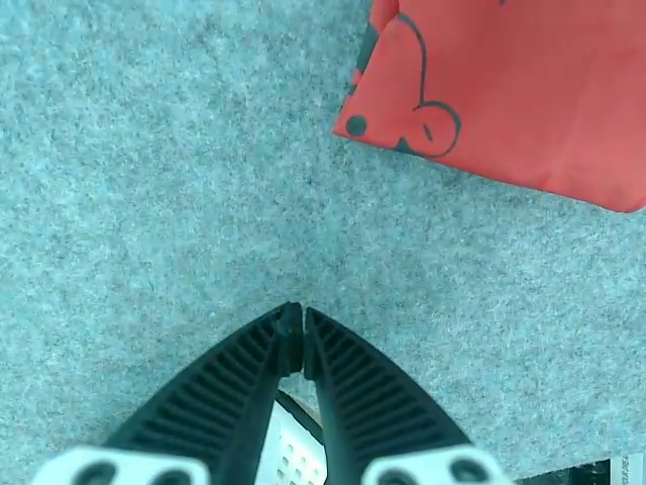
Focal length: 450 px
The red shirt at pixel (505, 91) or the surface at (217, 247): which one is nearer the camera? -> the red shirt at pixel (505, 91)
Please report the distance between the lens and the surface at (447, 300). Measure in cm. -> approximately 24.6 cm
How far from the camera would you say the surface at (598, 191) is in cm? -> approximately 20.3 cm
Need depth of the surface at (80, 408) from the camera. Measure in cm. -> approximately 25.6 cm
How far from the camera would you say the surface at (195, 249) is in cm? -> approximately 23.2 cm
